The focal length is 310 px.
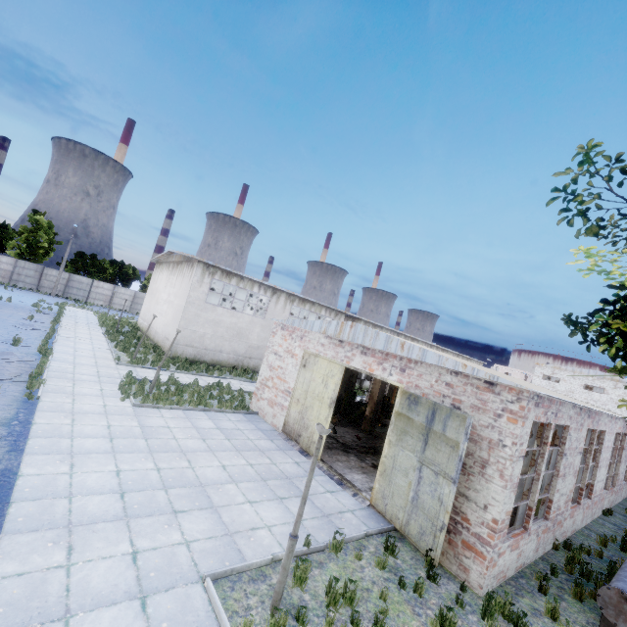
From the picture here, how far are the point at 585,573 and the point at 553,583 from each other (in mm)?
1657

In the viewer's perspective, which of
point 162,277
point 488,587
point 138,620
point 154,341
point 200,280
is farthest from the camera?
point 162,277

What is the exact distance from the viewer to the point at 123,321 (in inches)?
1344

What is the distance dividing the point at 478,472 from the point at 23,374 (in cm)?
1714

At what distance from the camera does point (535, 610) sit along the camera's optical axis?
7461 mm

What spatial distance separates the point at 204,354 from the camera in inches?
999

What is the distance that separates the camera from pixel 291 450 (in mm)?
13039

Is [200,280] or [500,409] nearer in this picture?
[500,409]

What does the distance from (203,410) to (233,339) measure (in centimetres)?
1237

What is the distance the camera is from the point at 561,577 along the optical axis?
9.20m

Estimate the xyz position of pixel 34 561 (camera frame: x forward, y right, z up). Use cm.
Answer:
(523, -465, -414)

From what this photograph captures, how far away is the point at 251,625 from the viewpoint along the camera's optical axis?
16.7 feet

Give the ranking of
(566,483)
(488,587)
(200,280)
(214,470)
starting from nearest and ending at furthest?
(488,587) → (214,470) → (566,483) → (200,280)

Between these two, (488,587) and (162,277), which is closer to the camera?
(488,587)

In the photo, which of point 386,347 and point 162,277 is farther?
point 162,277

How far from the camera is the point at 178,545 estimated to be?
21.1 ft

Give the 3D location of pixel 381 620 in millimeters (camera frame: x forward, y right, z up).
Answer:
(5746, 1248, -5629)

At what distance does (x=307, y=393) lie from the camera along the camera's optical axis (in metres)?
14.0

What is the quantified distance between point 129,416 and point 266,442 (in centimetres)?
537

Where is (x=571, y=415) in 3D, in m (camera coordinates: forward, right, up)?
(10.34, 8.51, -3.38)

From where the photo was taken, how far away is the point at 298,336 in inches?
614

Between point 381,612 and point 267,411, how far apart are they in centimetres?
1080

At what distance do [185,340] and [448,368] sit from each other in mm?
20488
